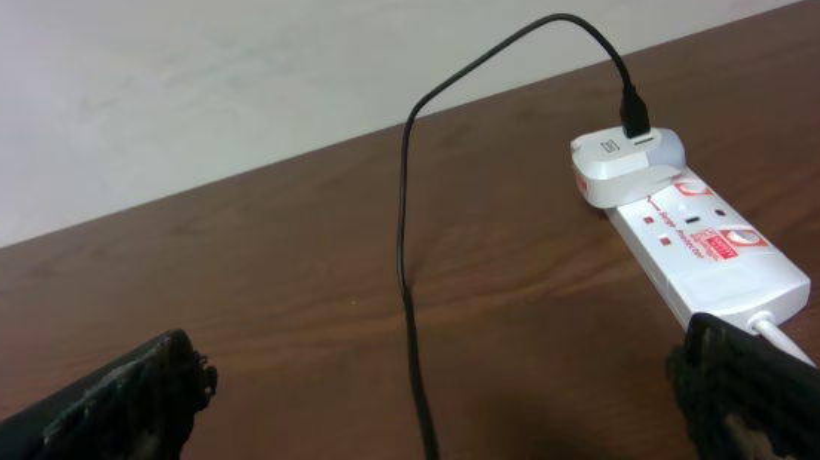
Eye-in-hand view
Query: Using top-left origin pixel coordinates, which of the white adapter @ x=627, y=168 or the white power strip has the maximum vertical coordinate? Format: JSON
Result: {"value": "the white power strip"}
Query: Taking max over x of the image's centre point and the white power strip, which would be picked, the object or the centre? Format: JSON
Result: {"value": "the object"}
